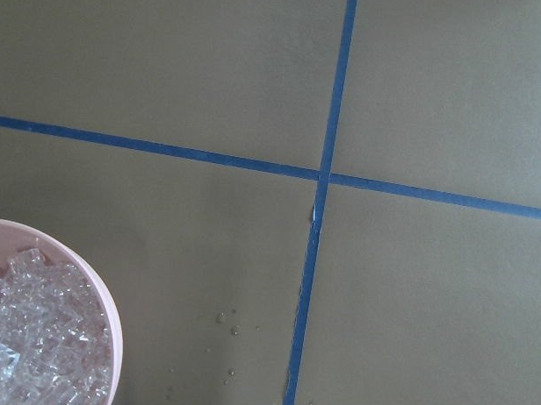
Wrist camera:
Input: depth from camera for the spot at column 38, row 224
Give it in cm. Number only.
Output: 38.2
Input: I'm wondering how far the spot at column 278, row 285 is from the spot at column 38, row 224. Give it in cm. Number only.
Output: 23.4
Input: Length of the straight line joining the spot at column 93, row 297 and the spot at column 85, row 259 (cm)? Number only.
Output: 5.7
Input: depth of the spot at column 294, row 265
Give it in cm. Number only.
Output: 38.3
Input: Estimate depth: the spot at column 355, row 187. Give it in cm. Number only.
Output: 39.6
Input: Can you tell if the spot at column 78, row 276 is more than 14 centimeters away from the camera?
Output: Yes.
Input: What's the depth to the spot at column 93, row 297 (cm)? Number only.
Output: 33.5
